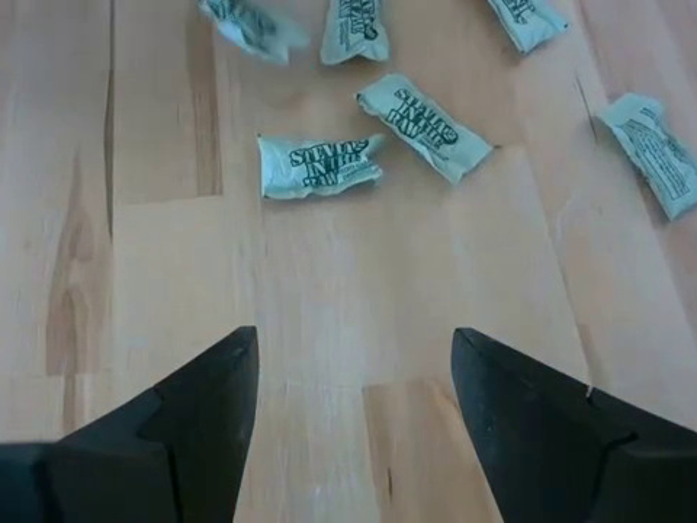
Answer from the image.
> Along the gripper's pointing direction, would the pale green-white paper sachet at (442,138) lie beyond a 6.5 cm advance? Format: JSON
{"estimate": true}
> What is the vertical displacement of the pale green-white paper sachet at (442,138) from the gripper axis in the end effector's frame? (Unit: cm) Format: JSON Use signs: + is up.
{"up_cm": 3.9}
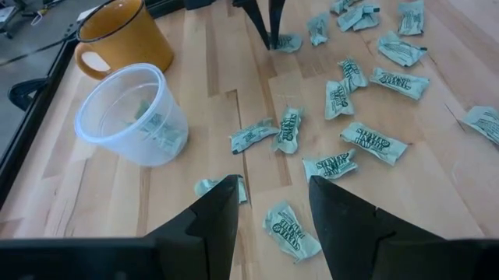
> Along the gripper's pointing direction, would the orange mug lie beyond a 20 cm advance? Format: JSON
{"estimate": true}
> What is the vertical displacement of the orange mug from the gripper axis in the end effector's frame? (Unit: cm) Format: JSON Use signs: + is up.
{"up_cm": 7.8}
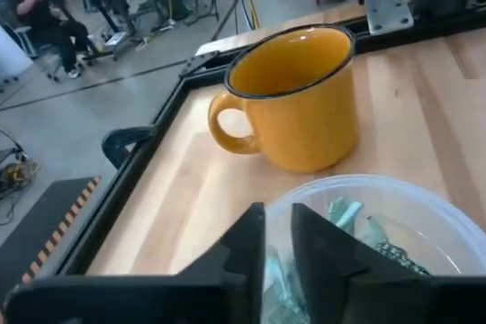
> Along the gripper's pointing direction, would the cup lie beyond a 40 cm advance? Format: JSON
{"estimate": false}
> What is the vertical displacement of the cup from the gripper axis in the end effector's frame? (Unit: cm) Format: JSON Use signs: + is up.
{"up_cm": 3.9}
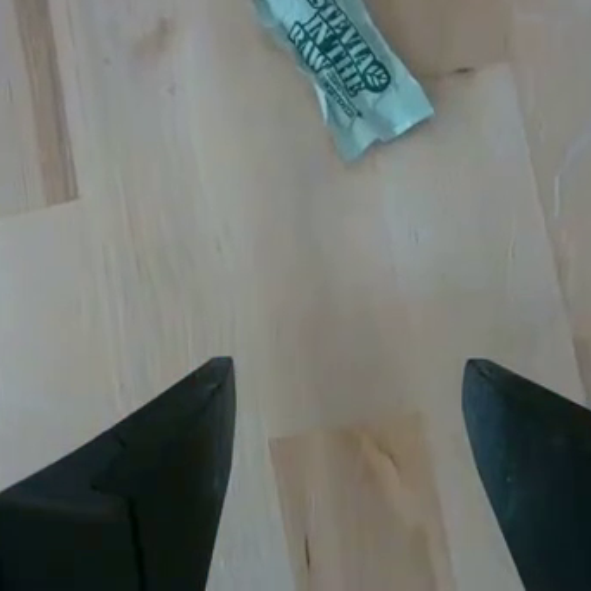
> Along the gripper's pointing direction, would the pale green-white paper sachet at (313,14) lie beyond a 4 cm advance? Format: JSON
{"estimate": true}
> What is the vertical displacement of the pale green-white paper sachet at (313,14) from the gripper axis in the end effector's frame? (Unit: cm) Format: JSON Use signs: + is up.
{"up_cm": 7.3}
